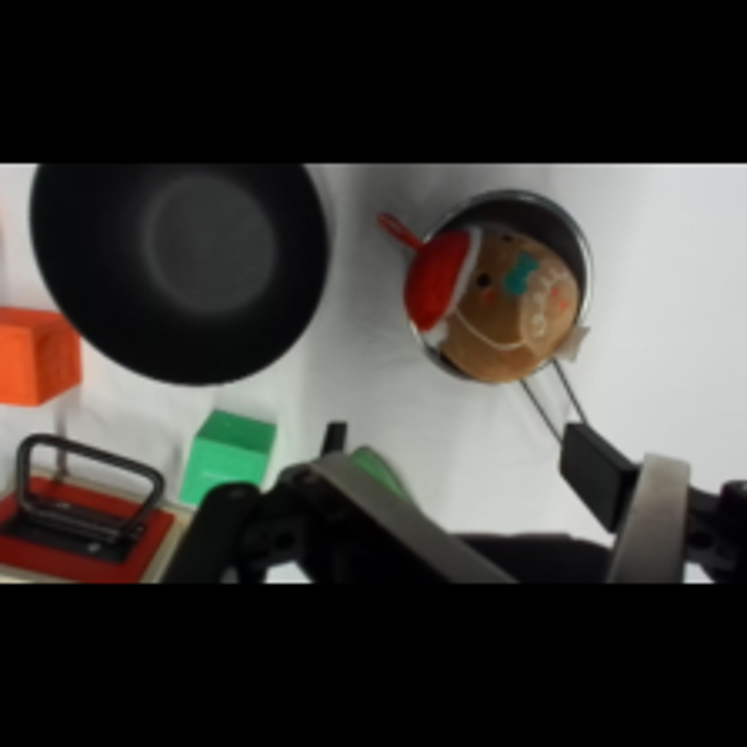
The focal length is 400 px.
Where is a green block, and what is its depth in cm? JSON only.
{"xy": [228, 448], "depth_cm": 29.6}
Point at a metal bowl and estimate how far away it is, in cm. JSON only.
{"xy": [535, 215], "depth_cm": 27.4}
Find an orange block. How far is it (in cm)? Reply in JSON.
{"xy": [41, 355], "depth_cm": 27.3}
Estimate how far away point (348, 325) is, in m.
0.32
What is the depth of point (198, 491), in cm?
30.0
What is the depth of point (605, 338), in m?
0.34
